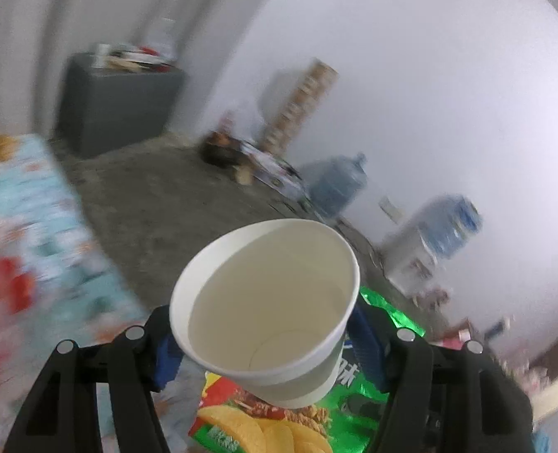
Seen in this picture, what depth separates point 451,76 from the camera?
1.11 meters

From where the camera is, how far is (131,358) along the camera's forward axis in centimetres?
6.1

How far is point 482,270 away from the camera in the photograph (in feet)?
4.82

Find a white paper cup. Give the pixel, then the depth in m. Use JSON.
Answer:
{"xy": [267, 307], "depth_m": 0.116}

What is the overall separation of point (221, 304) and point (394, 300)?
1.63 metres

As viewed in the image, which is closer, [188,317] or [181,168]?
[188,317]

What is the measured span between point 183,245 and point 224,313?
875 millimetres

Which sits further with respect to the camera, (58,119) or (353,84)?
(353,84)

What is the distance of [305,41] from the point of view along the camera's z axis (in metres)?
1.34

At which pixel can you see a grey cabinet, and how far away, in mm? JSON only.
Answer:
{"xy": [118, 103], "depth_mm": 822}

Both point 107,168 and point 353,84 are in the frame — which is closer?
point 107,168

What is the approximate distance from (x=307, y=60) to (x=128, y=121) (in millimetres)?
1143

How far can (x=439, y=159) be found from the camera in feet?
4.47

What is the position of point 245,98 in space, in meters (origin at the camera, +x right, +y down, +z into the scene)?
(-0.209, -0.820, 1.487)

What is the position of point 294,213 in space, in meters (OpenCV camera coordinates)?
(0.093, -0.077, 1.491)

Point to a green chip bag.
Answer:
[287,436]

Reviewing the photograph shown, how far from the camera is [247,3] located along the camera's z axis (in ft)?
3.02

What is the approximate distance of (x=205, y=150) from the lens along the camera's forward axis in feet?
4.46

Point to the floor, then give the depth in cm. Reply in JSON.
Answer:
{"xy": [167, 200], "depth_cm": 101.2}

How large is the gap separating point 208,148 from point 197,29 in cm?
72.5

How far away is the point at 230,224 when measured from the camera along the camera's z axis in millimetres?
1133
